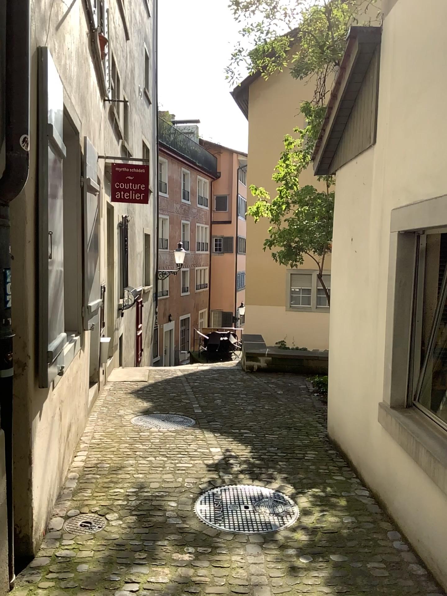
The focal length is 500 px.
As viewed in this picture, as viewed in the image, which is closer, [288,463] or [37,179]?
[37,179]

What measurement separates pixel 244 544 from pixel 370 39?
3619mm

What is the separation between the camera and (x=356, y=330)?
4.06 meters

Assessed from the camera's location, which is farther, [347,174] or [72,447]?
[347,174]

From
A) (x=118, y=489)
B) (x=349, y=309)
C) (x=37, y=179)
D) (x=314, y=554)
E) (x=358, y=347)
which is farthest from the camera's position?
(x=349, y=309)

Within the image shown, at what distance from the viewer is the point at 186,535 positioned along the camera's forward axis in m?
2.94

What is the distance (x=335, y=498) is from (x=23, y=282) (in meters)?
2.54

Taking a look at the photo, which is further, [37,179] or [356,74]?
[356,74]

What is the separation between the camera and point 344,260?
15.0 feet

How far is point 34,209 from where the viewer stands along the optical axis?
8.30 ft

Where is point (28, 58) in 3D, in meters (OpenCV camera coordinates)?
(-0.89, -1.08, 2.25)

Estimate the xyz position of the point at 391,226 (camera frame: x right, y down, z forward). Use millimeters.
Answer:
(1072, -453, 3195)

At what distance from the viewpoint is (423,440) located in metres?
2.68

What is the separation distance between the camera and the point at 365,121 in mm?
3812

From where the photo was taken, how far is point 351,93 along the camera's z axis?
4250 millimetres

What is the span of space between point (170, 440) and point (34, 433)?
2.18 meters

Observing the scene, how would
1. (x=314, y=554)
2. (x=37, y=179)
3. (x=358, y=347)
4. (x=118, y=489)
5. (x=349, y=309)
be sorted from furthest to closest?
(x=349, y=309), (x=358, y=347), (x=118, y=489), (x=314, y=554), (x=37, y=179)

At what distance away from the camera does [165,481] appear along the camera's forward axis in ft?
12.2

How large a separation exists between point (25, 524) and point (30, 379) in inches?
28.7

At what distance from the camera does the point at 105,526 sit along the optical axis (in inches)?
118

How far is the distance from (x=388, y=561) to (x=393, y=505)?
466 mm

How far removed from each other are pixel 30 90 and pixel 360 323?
2.82 metres

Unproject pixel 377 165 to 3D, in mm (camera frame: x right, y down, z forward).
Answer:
(1091, -936, 3549)
